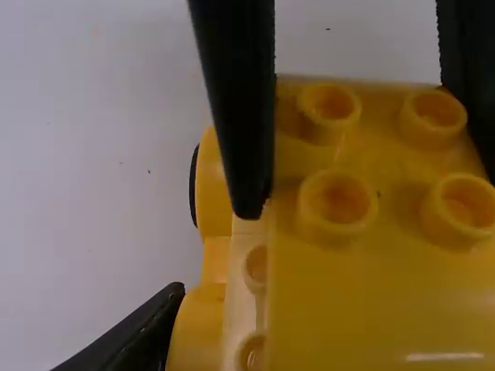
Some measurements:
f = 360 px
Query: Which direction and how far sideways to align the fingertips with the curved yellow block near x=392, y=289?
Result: 1.1 centimeters right
